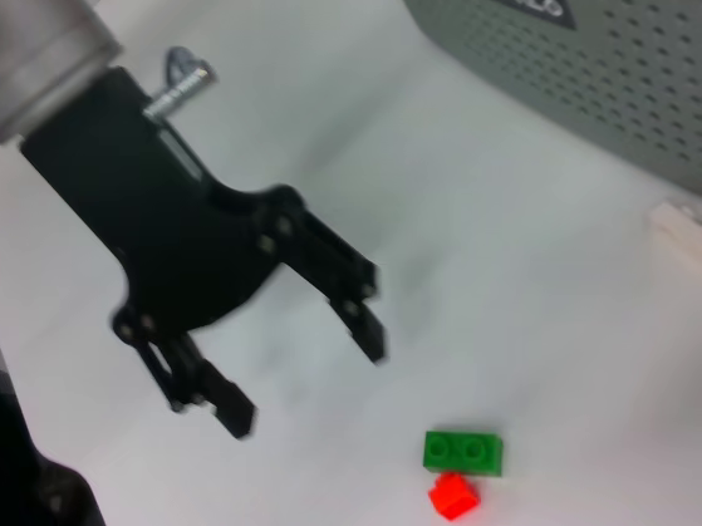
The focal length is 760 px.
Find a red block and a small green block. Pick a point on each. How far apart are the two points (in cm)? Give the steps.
Red block: pixel (452, 496), depth ≈ 31.5 cm
Small green block: pixel (460, 452), depth ≈ 32.5 cm
Offset across the image ≈ 1.6 cm
Depth offset = 32.5 - 31.5 = 1.0 cm
Total distance = sqrt(offset across the image^2 + depth offset^2) = sqrt(1.6^2 + 1.0^2) = 1.9 cm
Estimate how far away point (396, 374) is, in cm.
37.0
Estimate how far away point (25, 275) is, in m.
0.565
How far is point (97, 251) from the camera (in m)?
0.538
